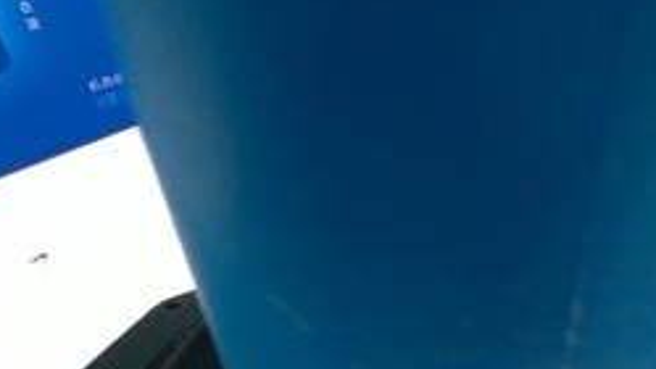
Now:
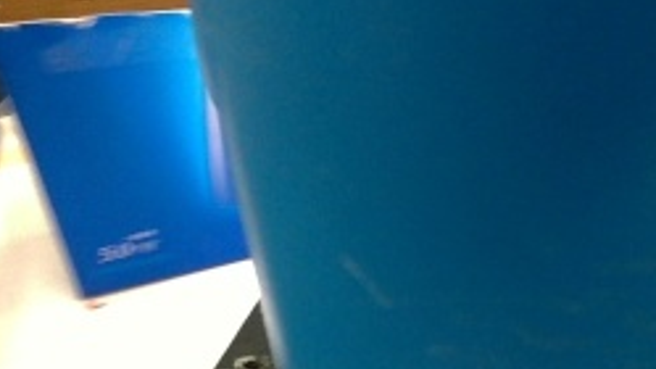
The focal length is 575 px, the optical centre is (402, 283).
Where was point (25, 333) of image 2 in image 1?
out of view
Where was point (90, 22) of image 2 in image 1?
out of view
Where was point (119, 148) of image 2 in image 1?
out of view
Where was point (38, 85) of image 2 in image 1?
out of view
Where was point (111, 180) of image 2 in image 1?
out of view
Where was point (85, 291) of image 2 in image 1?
out of view
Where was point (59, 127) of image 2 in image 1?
out of view
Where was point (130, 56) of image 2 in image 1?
out of view
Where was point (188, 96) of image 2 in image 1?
out of view
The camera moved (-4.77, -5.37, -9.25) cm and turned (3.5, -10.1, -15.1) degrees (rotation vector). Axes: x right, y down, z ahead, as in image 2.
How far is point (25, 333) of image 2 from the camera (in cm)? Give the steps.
Same point in image 1: out of view, so can't triangulate
Estimated depth ≈ 33.4 cm
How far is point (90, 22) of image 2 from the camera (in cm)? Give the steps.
Same point in image 1: out of view, so can't triangulate
Estimated depth ≈ 27.8 cm
